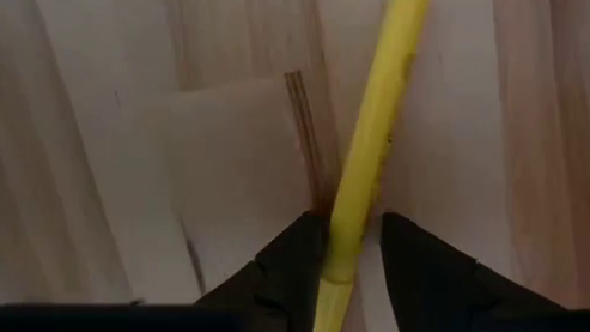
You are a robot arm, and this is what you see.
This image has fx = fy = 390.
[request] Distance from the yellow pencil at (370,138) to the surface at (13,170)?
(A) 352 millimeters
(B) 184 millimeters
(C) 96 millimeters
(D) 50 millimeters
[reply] (C)
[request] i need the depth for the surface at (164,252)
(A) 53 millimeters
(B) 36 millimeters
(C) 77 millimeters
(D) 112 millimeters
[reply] (D)
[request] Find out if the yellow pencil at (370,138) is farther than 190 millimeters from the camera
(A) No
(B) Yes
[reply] (A)
